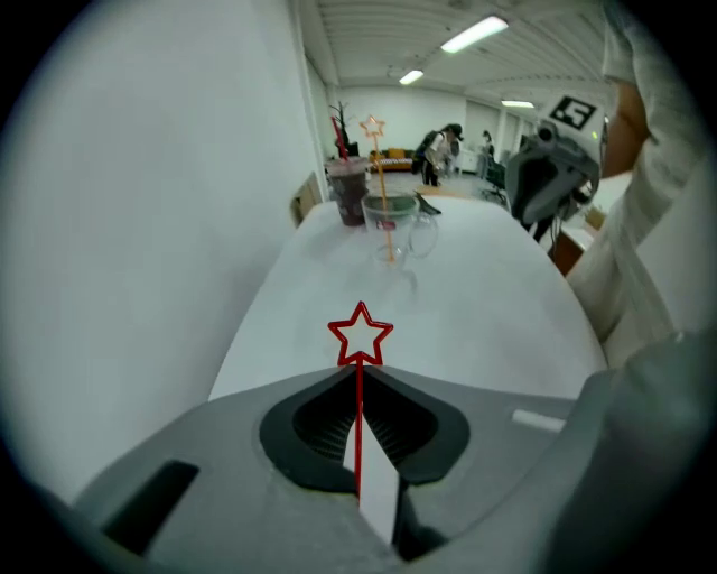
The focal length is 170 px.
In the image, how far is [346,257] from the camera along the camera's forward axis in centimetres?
30.4

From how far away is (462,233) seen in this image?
1.072 feet

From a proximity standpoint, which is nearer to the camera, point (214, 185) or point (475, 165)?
point (214, 185)

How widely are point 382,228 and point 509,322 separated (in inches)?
8.60

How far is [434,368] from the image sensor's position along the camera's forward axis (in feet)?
0.539

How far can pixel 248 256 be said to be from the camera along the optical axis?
397 millimetres

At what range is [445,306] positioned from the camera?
0.704ft

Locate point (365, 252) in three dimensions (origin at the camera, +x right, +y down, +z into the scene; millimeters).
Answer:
(12, -56, 307)

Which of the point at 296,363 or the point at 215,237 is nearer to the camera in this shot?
the point at 296,363

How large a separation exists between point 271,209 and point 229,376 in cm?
54.8

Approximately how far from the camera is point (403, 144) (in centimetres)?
413.8

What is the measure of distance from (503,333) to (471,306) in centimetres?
5.6

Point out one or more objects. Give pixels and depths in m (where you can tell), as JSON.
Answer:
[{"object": "thin red star stick", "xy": [360, 405]}, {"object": "cup", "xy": [394, 225], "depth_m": 0.214}]

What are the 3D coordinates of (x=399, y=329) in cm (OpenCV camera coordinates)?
(5.0, 5.6, 20.1)

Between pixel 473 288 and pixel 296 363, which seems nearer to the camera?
pixel 296 363

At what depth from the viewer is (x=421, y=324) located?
20.1 centimetres

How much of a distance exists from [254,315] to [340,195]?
0.277 metres

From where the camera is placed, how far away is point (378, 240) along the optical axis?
0.246 m
